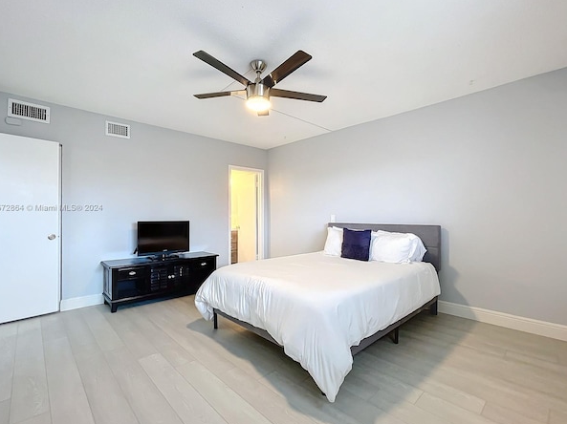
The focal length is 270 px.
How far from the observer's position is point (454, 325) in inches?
119

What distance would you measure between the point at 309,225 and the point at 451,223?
2289 mm

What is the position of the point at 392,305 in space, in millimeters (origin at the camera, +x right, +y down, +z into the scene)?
(927, 790, 2318)

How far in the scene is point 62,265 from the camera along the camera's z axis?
11.4 ft

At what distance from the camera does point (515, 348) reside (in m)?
2.48

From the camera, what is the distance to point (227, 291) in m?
2.60

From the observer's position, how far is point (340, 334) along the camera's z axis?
1792mm

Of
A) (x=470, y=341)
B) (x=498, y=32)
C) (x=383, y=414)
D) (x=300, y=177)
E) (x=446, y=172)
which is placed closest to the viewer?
(x=383, y=414)

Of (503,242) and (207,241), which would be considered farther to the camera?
(207,241)

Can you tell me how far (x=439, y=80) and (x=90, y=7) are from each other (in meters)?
3.10

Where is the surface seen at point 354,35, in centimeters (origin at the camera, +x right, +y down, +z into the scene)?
(56, -138, 211)

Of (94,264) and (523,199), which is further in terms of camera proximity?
(94,264)

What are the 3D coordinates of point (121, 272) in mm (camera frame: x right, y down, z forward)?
(-2060, 773, 3510)

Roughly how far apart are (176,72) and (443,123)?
10.3 feet

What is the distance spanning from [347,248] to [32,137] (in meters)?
4.13

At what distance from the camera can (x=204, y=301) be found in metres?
2.87

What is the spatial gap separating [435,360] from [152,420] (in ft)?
7.07

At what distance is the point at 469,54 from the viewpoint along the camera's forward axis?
2.36 meters

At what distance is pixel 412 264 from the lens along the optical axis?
119 inches

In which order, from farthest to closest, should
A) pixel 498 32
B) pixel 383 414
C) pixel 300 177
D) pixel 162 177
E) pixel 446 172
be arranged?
pixel 300 177
pixel 162 177
pixel 446 172
pixel 498 32
pixel 383 414

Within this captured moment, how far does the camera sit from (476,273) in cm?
314

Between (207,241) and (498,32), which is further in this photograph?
(207,241)

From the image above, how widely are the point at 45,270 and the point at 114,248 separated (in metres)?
0.77
